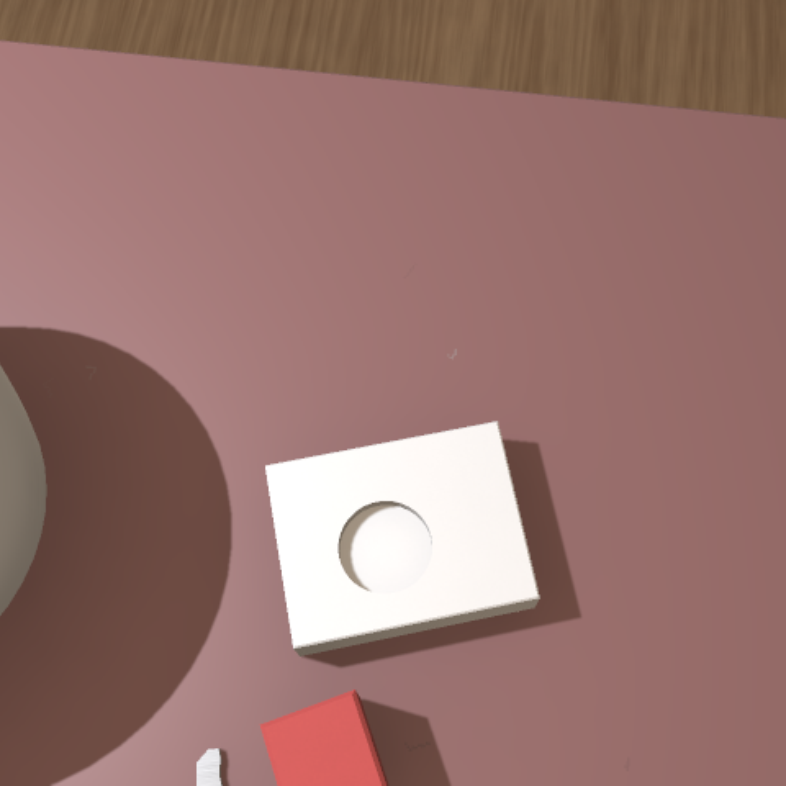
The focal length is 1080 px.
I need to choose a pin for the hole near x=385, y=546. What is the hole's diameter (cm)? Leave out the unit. 2.5
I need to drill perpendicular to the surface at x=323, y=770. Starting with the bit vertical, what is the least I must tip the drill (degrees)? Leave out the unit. 0
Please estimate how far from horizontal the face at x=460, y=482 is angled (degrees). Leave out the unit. 0
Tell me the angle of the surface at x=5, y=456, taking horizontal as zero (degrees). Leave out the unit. 86
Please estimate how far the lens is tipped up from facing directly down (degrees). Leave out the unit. 21
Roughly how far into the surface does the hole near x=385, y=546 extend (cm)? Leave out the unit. 0.4
